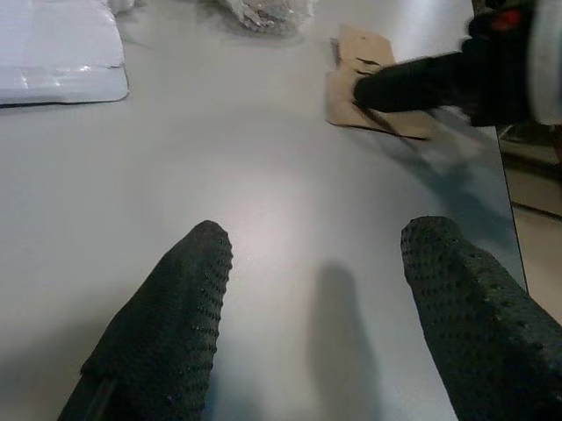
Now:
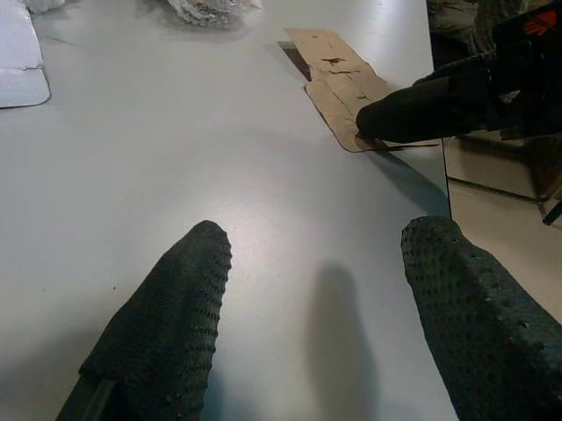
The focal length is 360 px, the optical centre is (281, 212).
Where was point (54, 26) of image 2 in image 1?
[125, 28]
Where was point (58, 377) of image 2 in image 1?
hidden
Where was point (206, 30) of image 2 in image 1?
[264, 36]
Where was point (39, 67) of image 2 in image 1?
[121, 66]
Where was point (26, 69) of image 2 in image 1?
[110, 68]
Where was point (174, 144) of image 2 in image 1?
[244, 142]
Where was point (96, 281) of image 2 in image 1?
hidden
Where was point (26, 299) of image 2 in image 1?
[127, 276]
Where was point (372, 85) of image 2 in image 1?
hidden
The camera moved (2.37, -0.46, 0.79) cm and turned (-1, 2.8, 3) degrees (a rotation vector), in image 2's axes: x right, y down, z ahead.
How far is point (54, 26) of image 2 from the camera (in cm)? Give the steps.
Match in image 1: (125, 28)
Lens distortion: small
Without the rotation = (125, 28) rotated by (1, -2.8, -3) degrees = (92, 25)
Parallax in x = 92 - 54 = 38 px
Pixels from centre = 92 - 281 = -189 px
Depth = (focal length × move right - pixels from centre × move ahead) / parallax = (360 × 2.37 - (-189) × 0.79) / 38 = (853.2 - (-149.31)) / 38 = 1002.51 / 38 = 26.4 cm
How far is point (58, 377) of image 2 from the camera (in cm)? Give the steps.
Match in image 1: hidden, so can't triangulate
Estimated depth ≈ 10.2 cm
